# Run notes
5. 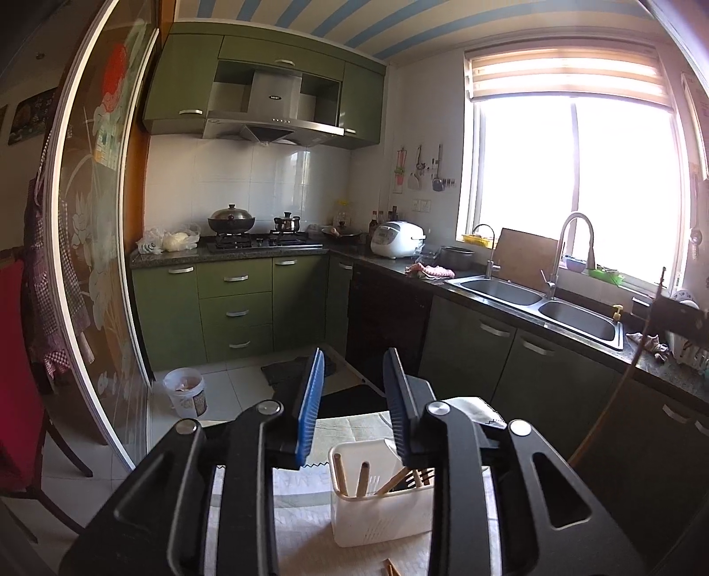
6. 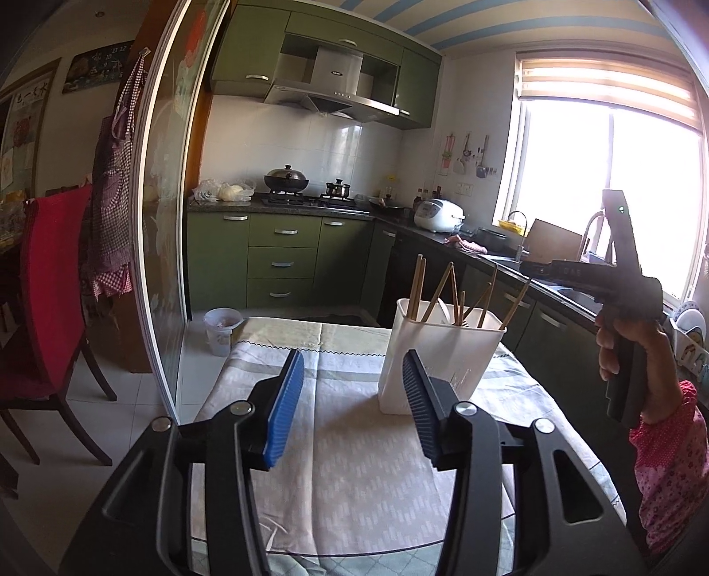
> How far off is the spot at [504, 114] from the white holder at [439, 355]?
about 191 cm
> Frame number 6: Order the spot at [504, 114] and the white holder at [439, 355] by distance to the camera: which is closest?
the white holder at [439, 355]
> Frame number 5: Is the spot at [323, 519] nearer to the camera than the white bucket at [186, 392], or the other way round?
the spot at [323, 519]
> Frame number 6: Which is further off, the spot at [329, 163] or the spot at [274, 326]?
the spot at [329, 163]
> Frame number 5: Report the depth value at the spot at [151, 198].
about 145 cm
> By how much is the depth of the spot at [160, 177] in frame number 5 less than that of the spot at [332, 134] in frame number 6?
54 cm
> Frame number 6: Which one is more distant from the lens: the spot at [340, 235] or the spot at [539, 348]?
the spot at [340, 235]
